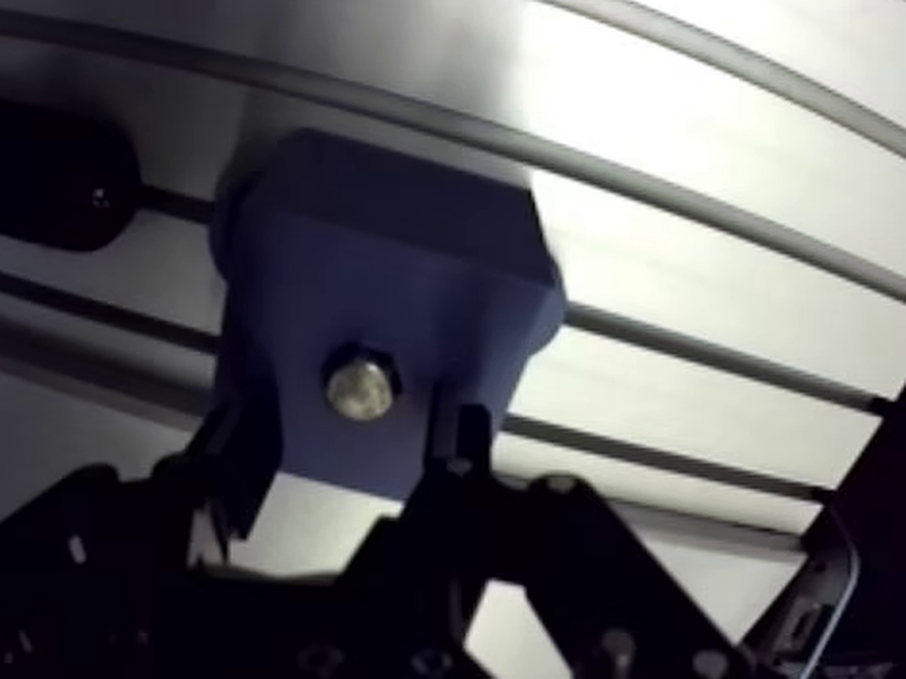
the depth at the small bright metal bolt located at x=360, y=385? Roughly 17.5 centimetres.
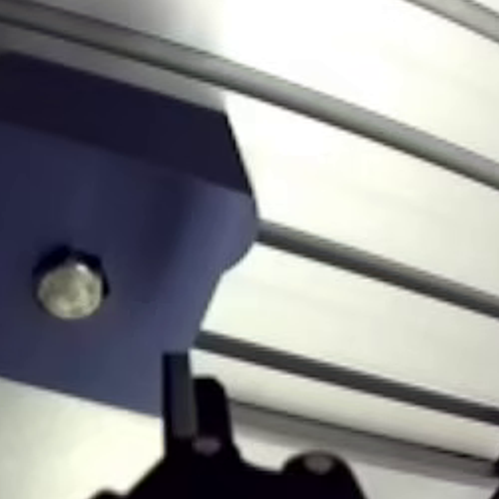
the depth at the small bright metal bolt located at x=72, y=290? Roughly 20.0 centimetres.
